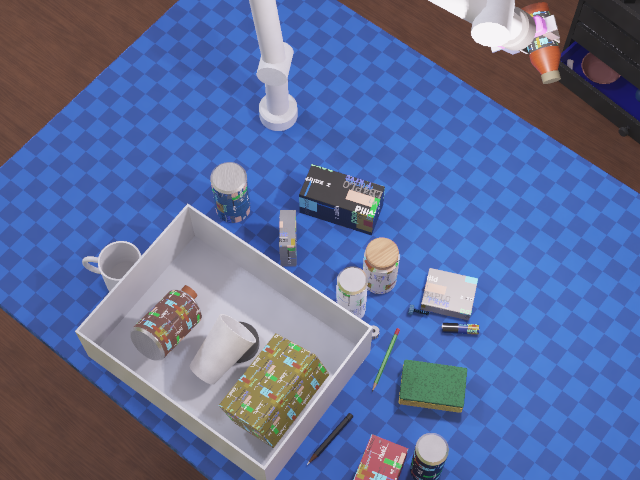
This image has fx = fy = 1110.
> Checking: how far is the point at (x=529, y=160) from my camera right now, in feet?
Estimated at 7.1 ft.
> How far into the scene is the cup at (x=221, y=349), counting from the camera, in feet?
About 6.2 ft.
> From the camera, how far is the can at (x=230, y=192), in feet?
I'd estimate 6.5 ft.
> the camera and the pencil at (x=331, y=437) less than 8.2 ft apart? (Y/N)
Y
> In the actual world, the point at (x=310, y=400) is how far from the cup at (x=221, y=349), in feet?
Roughly 0.6 ft in a straight line.
